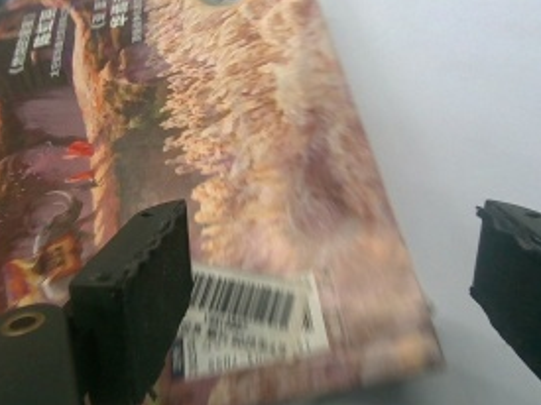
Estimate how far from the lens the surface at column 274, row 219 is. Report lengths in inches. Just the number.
5.3
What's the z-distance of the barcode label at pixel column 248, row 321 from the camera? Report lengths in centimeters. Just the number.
12.0
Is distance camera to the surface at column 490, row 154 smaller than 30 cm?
Yep.
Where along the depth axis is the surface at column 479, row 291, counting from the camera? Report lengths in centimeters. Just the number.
8.8
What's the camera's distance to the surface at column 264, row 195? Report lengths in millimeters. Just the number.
141
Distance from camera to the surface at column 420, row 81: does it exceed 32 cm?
Nope.
